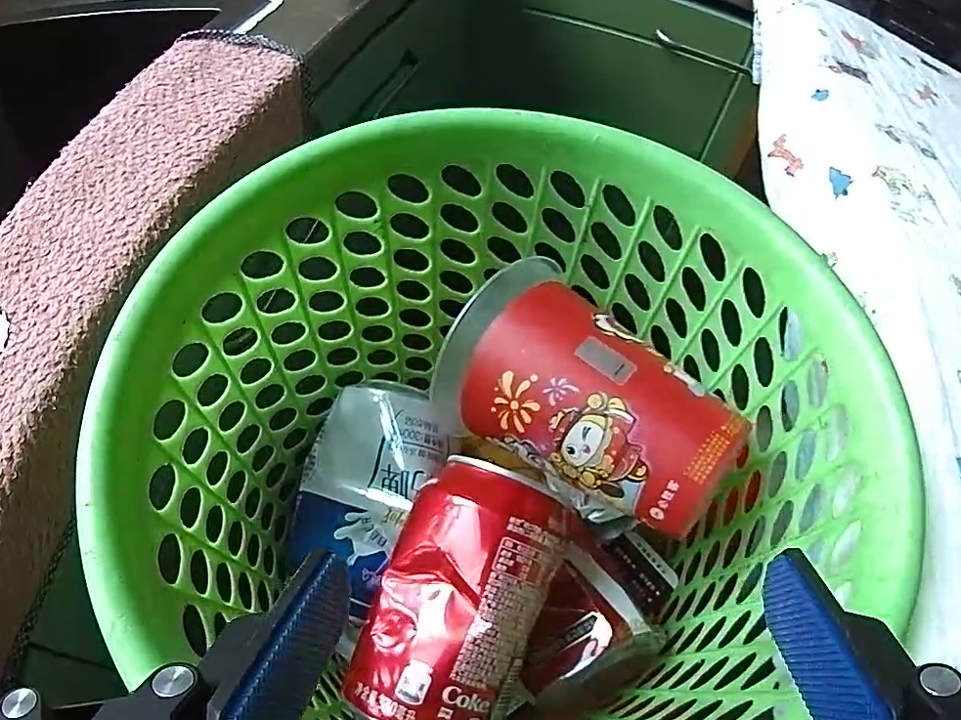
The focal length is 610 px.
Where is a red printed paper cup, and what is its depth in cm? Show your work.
Pixel: (539, 374)
Endpoints: (461, 313), (706, 508)
Apparent span = sqrt((706 - 461)^2 + (508 - 313)^2) = 313 px
True span ≈ 12.1 cm
Depth = focal length * true span / apparent span = 610 * 12.1 / 313 = 23.6 cm
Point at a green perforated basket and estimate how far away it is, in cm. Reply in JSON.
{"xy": [332, 268], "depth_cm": 24.3}
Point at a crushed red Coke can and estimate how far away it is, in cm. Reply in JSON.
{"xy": [484, 537], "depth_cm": 21.2}
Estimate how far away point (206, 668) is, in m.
0.073
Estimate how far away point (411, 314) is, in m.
0.302
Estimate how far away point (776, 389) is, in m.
0.248
